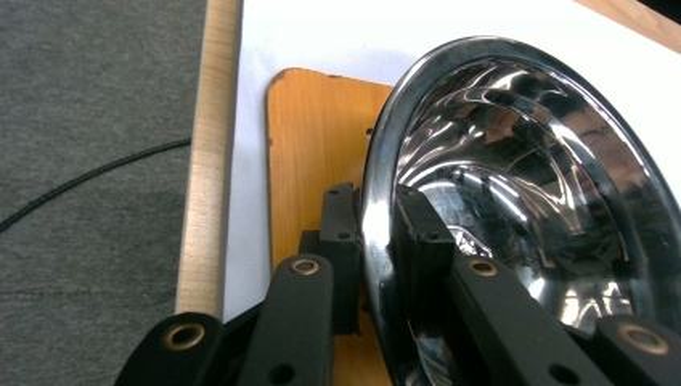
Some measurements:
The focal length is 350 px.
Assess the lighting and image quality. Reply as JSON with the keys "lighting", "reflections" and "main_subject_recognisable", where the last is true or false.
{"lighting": "bright", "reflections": "strong highlights on the shiny metal", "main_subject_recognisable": true}

Checking: how far is the spot at 548,15 from my camera right now, in centimetres?
23.7 cm

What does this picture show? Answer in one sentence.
A black gripper is closed around the rim of a shiny metal bowl, which is tilted over a wooden board on a white surface.

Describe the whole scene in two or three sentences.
A black gripper holds the edge of a polished metal bowl on the right side of the view. Beneath it are an orange-brown wooden board and a white surface with a light wooden edge. To the left is a grey carpet-like floor with a dark cable running across it.

Quick one: depth of the board at 313,161, in centimetres?
12.6 cm

